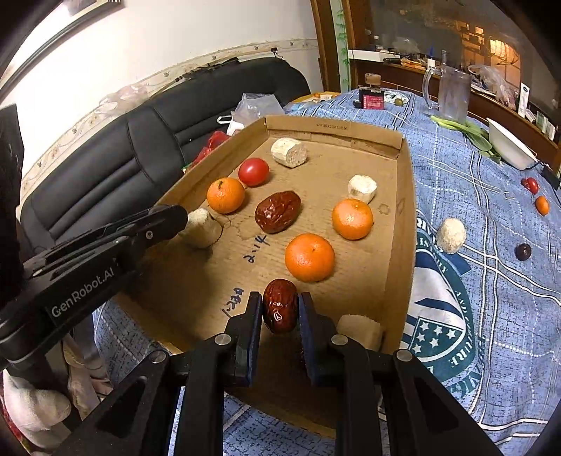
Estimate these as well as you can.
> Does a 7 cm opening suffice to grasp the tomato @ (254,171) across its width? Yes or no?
Yes.
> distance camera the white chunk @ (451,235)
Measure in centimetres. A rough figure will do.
14 cm.
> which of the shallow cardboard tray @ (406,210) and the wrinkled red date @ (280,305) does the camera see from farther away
The shallow cardboard tray.
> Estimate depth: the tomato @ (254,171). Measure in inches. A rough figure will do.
8 in.
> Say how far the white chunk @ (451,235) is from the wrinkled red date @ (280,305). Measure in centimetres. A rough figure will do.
15 cm.
